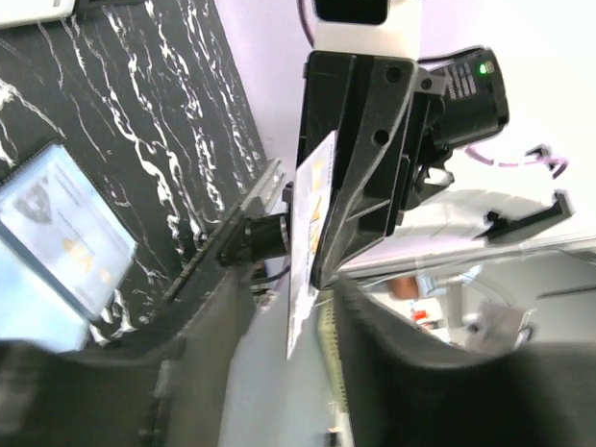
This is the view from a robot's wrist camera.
Quick one: the point at [469, 272] nearer the lens than the point at [391, 24]? no
Determine whether the point at [297, 80] is positioned at a distance of less than 20 in from the camera. no
Please determine how far apart the point at [391, 24] and the point at [125, 137] are. ~9.6 in
depth of the point at [231, 10] ~26.1 in
How far does the camera sit from the point at [195, 22]? ~21.1 in
For the log: distance between the point at [58, 358] and the point at [469, 272]? ~36.7 in
If you measured from the camera, would the point at [125, 137] or the point at [58, 358] be closer? the point at [58, 358]
